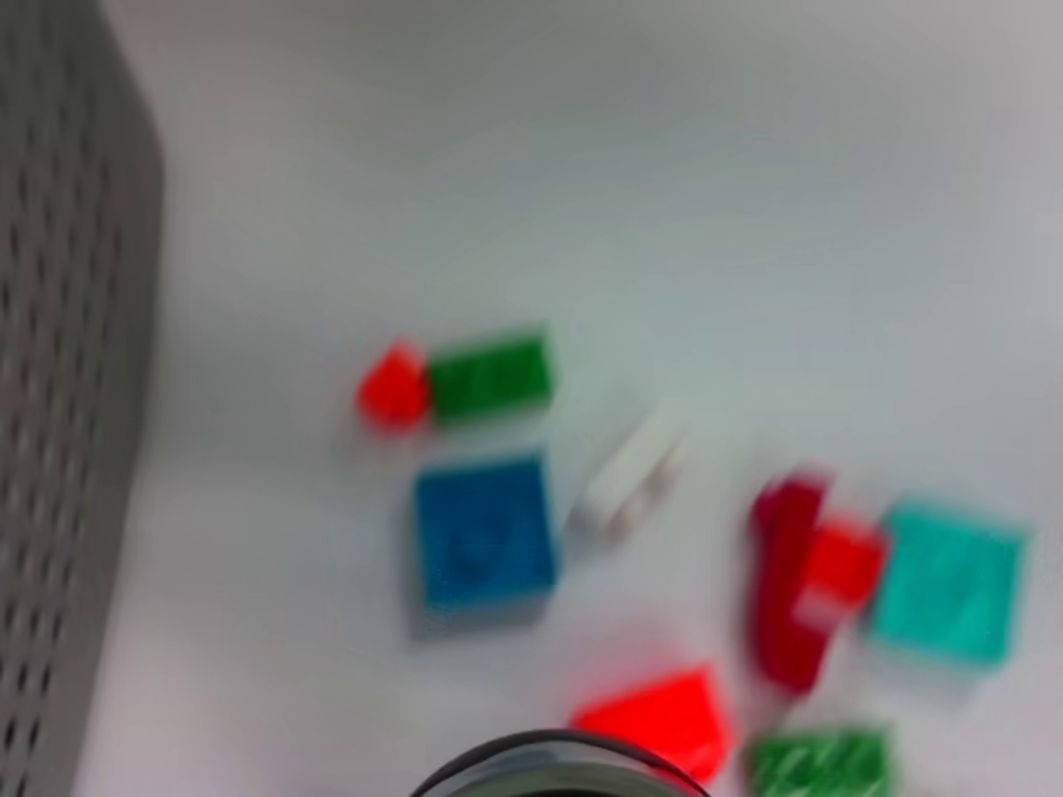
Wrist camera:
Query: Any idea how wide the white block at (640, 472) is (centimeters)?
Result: 1.6 cm
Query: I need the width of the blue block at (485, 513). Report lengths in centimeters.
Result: 3.2 cm
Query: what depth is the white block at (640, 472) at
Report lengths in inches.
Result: 9.9 in
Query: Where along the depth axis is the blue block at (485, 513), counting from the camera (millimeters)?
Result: 251 mm
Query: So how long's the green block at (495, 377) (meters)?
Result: 0.031 m
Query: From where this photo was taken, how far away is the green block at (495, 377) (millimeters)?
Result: 262 mm
